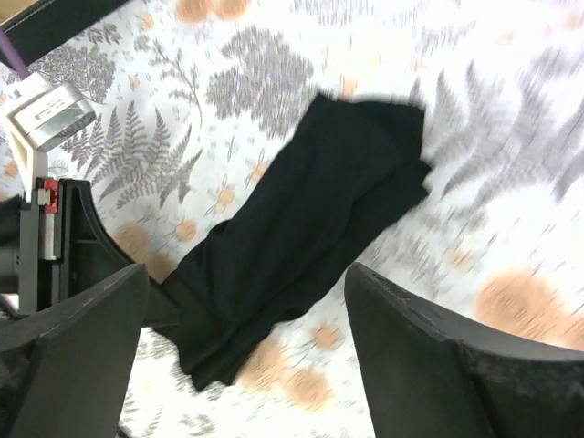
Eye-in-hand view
The axial distance from the jaws to the garment @ x=338, y=189 is 4.6 inches.
The remaining forward travel before the fingers are even with the flowery table cover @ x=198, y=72 is 10.0 inches.
To line up with the garment @ x=338, y=189, the gripper must shift right.
